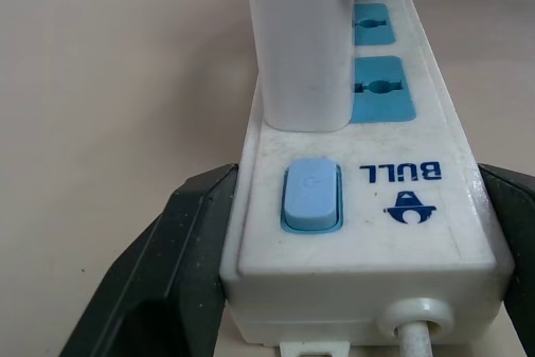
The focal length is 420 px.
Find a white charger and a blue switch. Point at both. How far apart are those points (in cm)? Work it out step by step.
White charger: at (299, 20), depth ≈ 8.6 cm
Blue switch: at (311, 195), depth ≈ 8.9 cm
Difference across the image ≈ 3.6 cm
Depth difference = 8.9 - 8.6 = 0.3 cm
Distance = √(difference across the image² + depth difference²) = √(3.6² + 0.3²) = 3.6 cm
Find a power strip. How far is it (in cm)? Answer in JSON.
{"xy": [399, 212], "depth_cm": 8.8}
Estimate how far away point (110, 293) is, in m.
0.062
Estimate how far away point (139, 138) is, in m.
0.156
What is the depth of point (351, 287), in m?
0.082
